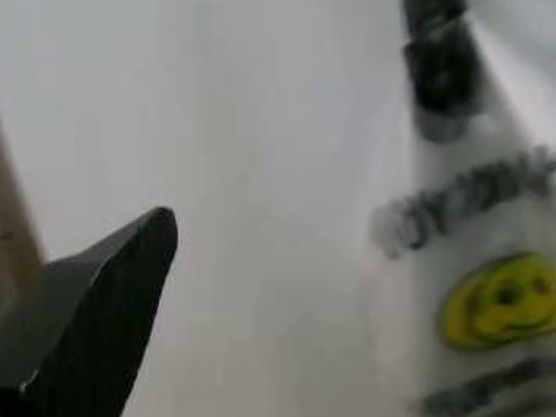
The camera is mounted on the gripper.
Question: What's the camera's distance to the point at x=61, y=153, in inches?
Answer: around 33.8 in

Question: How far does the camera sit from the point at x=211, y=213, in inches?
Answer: around 27.0 in

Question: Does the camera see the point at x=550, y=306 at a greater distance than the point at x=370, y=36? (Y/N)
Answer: N

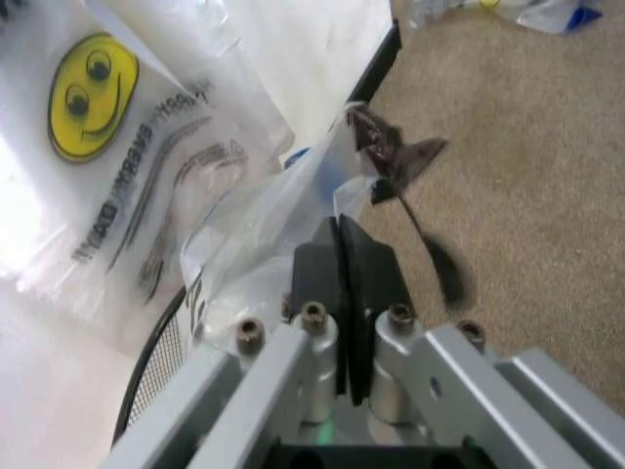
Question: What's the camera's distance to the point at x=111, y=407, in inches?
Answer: around 17.4 in

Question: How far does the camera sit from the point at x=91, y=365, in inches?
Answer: around 15.9 in

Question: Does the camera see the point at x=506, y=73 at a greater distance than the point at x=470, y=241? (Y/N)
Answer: Y

